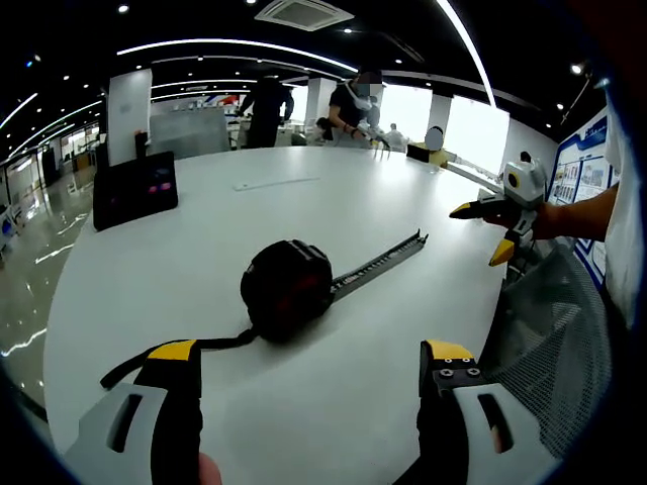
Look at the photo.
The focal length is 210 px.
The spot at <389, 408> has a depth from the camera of 14.6 cm.
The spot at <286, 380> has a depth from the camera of 16.5 cm.
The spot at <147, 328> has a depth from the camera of 17.3 cm.
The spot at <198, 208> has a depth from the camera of 42.0 cm.
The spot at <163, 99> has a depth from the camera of 382.9 cm.
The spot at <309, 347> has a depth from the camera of 19.8 cm.
